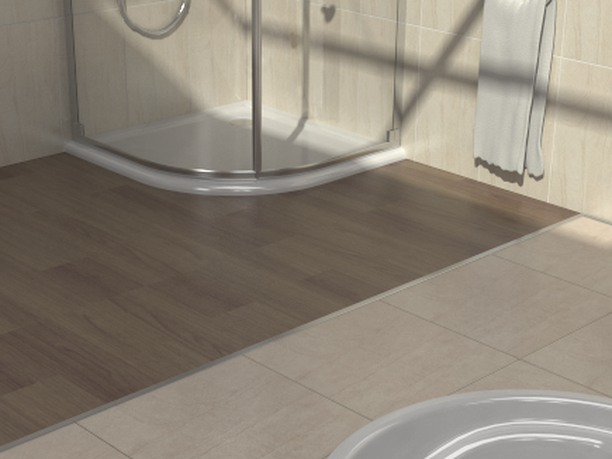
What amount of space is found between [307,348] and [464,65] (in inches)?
61.4

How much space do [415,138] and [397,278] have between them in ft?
3.63

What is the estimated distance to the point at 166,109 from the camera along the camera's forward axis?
4.25 m

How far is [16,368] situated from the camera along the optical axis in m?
3.07

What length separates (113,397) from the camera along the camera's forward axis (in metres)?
2.93

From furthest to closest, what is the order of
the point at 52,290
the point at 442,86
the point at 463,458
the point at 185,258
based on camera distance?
1. the point at 442,86
2. the point at 185,258
3. the point at 52,290
4. the point at 463,458

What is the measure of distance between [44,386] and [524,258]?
153 centimetres

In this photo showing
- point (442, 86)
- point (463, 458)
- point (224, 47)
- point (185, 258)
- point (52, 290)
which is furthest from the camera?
point (442, 86)

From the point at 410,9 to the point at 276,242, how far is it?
1129 mm

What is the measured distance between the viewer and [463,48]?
4.34 m

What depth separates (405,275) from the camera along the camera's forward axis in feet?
11.9

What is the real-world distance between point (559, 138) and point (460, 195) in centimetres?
39

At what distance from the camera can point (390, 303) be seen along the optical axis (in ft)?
11.3

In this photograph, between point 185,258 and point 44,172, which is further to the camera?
point 44,172

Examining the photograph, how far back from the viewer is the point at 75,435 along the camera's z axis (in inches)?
109

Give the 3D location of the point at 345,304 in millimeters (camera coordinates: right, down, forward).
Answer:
(109, 208, 3437)

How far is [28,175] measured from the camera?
4.43 meters

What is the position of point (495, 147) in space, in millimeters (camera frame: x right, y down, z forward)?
(646, -279, 4243)

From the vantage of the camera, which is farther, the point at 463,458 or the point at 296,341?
the point at 296,341

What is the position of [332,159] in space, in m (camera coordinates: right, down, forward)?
(0.10, -0.25, 4.43)

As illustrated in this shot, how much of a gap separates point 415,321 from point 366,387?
404 mm

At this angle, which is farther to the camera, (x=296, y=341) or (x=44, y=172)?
(x=44, y=172)

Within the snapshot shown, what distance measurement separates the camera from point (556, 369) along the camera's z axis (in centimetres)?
309
